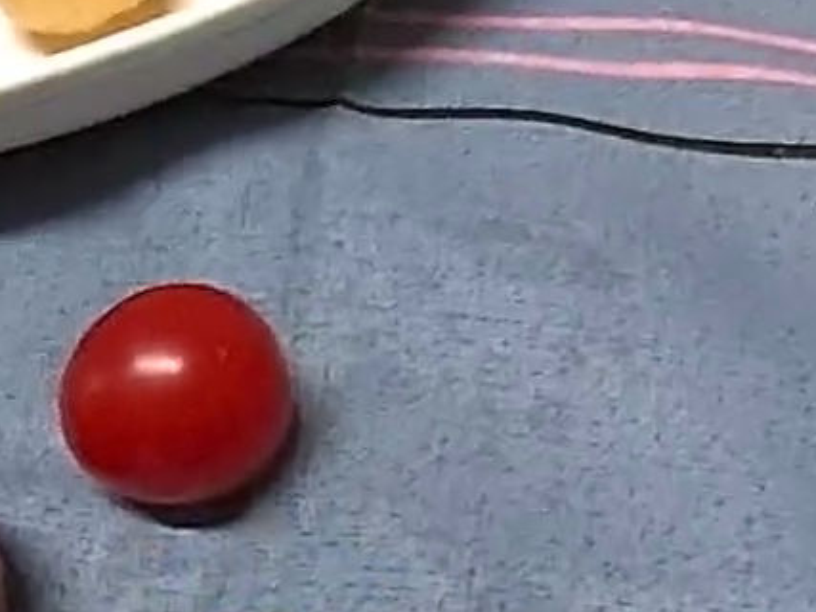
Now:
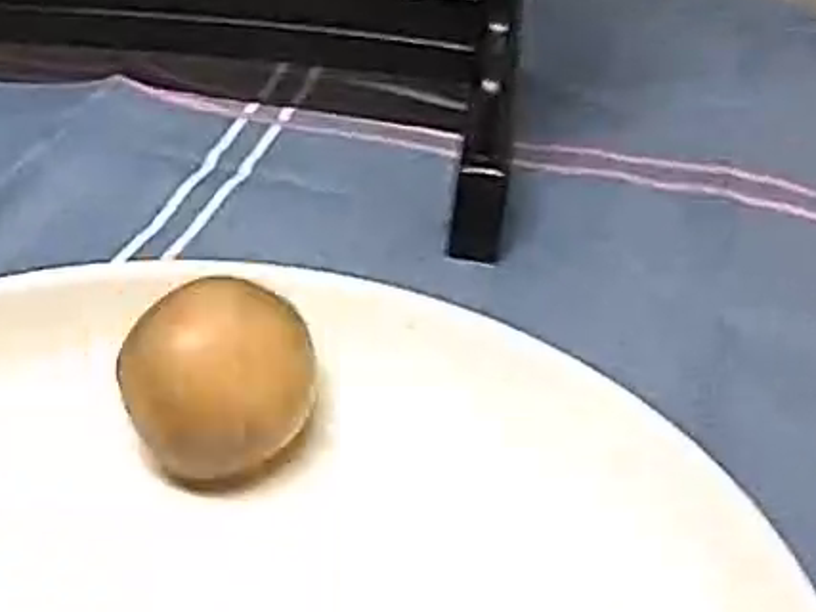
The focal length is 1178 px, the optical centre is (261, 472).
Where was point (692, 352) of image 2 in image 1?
out of view
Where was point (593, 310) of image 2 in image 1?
out of view
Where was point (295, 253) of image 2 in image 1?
out of view
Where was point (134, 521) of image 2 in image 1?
out of view
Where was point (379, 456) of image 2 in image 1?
out of view
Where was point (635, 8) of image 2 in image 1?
out of view
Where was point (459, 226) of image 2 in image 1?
out of view
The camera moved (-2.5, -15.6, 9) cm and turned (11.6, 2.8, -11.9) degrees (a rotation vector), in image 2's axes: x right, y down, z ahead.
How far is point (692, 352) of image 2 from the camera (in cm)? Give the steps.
Match in image 1: out of view, so can't triangulate
Estimated depth ≈ 30.9 cm
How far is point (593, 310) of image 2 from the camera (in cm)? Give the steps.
Match in image 1: out of view, so can't triangulate
Estimated depth ≈ 32.6 cm
